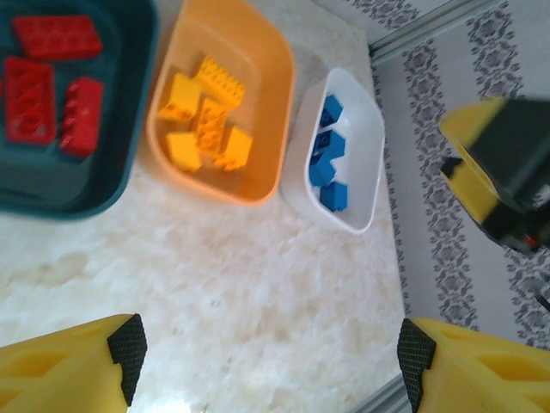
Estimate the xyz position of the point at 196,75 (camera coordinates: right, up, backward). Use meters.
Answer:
(-0.086, 0.158, -0.398)

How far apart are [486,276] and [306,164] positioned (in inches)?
18.20

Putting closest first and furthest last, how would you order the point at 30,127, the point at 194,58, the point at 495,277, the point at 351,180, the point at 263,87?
the point at 30,127, the point at 194,58, the point at 263,87, the point at 351,180, the point at 495,277

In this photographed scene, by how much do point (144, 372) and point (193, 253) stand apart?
13.0 centimetres

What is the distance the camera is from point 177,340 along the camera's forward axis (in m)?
0.360

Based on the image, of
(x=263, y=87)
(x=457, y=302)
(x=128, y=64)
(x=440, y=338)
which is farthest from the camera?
(x=457, y=302)

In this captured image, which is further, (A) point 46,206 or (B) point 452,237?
(B) point 452,237

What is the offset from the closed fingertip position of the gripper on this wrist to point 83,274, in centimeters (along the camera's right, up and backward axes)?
(-17.2, -2.5, -21.5)

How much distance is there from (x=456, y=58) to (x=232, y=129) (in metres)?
0.548

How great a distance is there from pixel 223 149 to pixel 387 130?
1.733 ft

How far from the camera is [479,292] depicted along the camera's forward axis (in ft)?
2.137

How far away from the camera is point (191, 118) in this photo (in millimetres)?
400

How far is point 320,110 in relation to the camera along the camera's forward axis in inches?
18.59

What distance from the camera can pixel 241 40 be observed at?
45.0 centimetres

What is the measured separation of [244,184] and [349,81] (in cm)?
26.4

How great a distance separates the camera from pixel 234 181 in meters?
0.432

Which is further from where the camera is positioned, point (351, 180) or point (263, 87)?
point (351, 180)

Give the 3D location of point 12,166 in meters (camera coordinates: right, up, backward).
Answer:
(-0.216, 0.036, -0.281)

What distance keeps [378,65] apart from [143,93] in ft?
2.201

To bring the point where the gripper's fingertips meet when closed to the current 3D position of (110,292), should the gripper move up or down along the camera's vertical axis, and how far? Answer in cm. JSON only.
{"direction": "down", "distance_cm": 4.5}

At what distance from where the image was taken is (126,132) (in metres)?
0.302

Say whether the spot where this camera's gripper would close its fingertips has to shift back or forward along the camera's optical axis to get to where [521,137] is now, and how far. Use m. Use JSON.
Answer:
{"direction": "forward", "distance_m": 0.092}

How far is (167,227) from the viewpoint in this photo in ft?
1.214

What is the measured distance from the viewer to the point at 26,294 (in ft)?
0.914

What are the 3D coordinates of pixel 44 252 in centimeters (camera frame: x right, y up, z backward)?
(-19.6, -3.7, -29.1)

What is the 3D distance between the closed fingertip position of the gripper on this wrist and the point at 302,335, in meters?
0.419

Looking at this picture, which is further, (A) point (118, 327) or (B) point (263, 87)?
(B) point (263, 87)
